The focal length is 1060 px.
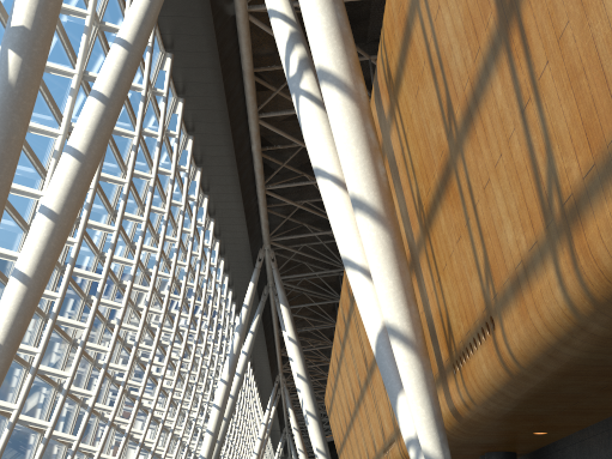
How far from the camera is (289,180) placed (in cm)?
4520

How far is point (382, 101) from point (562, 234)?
6.58m

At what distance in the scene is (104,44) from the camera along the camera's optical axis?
75.9 feet

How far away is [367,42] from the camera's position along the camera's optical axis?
34228mm

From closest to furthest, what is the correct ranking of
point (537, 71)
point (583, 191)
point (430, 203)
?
1. point (583, 191)
2. point (537, 71)
3. point (430, 203)

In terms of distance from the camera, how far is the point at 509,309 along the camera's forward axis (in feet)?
31.8

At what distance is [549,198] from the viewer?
309 inches

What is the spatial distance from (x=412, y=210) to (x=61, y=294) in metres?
9.33

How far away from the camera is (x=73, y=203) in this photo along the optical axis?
55.8ft

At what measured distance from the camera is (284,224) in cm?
5087

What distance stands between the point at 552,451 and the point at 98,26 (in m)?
12.7

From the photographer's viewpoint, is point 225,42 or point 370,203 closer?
point 370,203

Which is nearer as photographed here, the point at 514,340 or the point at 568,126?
the point at 568,126

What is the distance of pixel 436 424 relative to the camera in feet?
44.6

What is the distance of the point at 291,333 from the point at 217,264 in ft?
16.2

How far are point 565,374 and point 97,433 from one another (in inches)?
926

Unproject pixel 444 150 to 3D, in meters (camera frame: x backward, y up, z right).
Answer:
(-10.99, 0.81, 1.44)

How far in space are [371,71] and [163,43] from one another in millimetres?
8579

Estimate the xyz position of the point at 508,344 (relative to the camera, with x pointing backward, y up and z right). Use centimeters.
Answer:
(-1007, -111, 196)

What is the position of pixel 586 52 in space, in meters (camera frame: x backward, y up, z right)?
(-6.52, 1.09, 1.73)

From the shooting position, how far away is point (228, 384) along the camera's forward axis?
149 ft

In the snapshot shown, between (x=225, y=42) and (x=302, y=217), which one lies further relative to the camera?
(x=302, y=217)

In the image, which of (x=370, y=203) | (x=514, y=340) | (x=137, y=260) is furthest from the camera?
(x=137, y=260)
